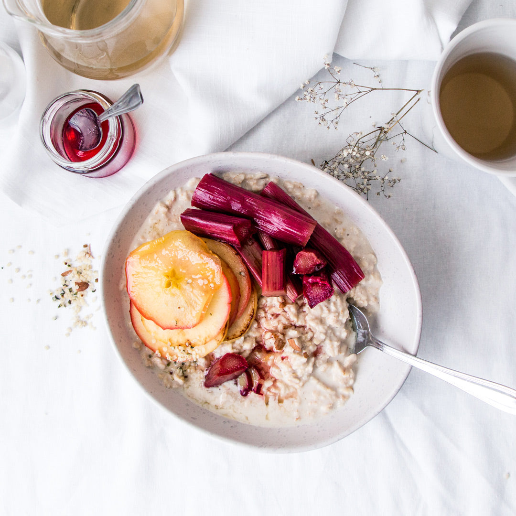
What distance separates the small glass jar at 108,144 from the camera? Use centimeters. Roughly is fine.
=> Its depth is about 45 cm.
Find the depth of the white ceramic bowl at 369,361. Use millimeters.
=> 456 mm.
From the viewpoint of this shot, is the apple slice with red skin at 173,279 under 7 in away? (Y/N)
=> N
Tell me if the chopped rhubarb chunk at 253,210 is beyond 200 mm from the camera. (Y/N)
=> Y
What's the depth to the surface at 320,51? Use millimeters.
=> I'd say 447 mm.
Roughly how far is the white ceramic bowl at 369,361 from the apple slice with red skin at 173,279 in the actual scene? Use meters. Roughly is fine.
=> Around 0.15 m, point to point.
